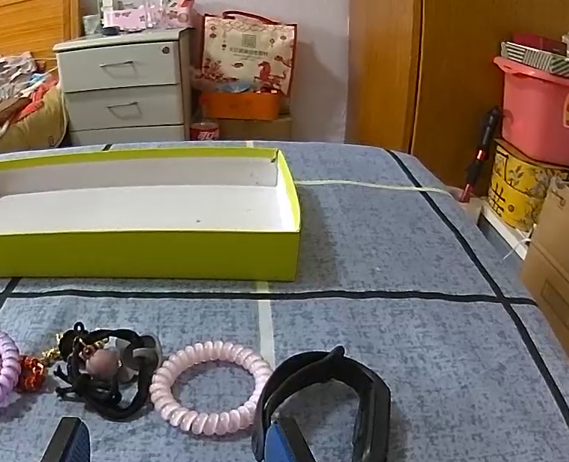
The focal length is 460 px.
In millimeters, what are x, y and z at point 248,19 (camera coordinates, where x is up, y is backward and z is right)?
(805, -1624, -92)

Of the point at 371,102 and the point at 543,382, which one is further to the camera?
the point at 371,102

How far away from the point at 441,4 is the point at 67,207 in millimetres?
994

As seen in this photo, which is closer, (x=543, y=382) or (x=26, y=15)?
(x=543, y=382)

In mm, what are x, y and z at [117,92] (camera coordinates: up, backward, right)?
(453, -1348, -498)

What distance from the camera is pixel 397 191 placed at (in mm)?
409

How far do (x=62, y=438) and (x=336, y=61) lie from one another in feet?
6.242

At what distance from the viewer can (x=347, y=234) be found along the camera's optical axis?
0.330 meters

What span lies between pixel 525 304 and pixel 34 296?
1.005ft

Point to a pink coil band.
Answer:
[212, 385]

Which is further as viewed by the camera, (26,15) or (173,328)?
(26,15)

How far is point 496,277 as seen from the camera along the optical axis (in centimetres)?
29.8

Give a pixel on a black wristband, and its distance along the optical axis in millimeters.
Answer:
(328, 412), 188 millimeters

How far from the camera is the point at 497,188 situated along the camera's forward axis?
42.65 inches

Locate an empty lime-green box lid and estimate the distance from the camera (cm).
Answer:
[103, 254], 25.2 cm

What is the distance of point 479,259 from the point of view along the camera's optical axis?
1.035ft

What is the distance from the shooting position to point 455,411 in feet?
0.630

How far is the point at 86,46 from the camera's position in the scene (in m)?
1.257

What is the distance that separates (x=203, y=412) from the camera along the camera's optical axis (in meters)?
0.172

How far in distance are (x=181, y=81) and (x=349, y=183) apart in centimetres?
112.1
